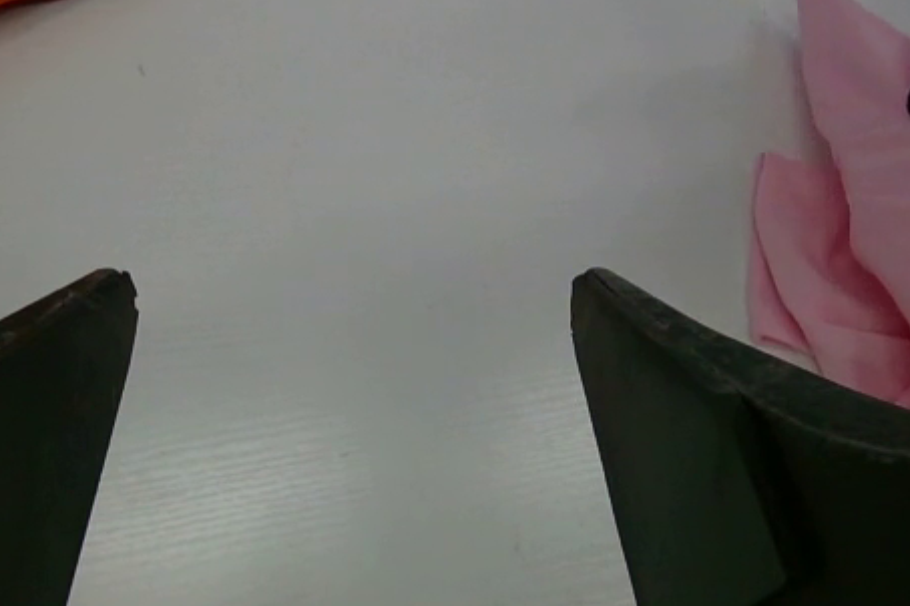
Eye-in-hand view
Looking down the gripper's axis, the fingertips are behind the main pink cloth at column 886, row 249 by 5 in.
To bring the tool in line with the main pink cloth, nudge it right.
